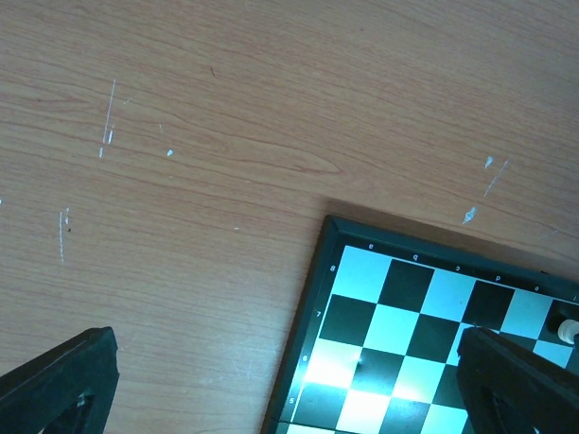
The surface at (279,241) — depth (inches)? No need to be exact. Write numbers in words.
Ten inches

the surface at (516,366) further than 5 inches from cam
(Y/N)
N

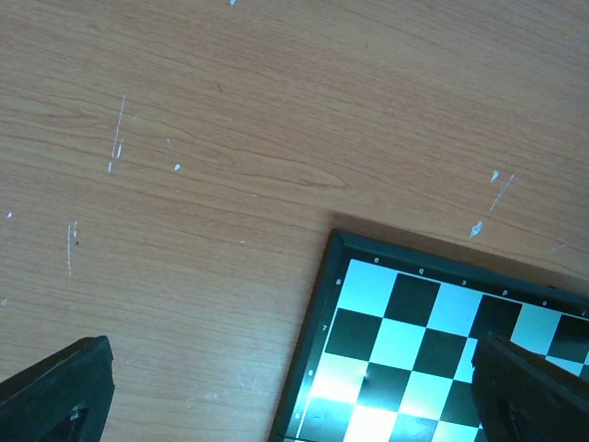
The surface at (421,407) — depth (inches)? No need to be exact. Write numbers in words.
Eleven inches

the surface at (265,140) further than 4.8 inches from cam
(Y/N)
Y

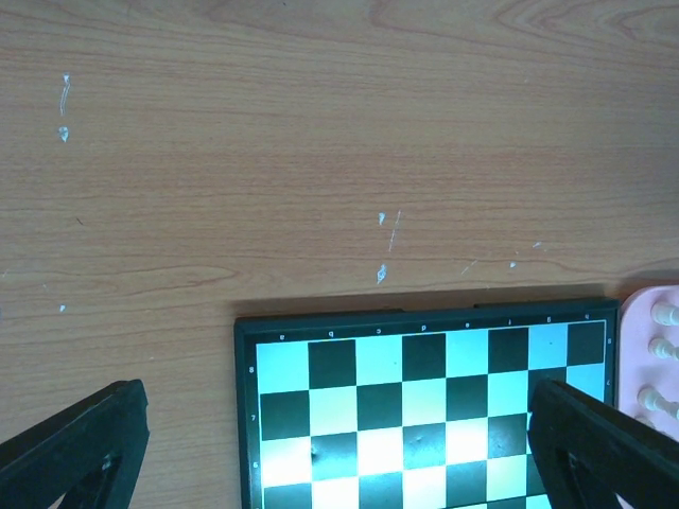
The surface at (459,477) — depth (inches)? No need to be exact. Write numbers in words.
Eleven inches

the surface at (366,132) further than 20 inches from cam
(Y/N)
N

